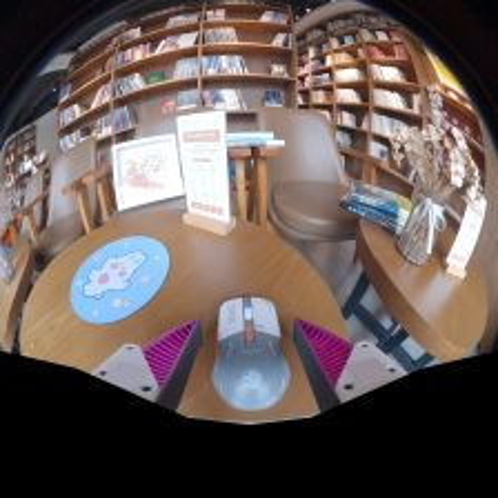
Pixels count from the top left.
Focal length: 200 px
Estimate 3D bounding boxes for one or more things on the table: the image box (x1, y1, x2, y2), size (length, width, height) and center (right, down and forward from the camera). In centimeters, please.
gray computer mouse: [211, 298, 289, 411]; [12.0, 6.6, 4.1]; [0.0, 9.5, 16.6] cm

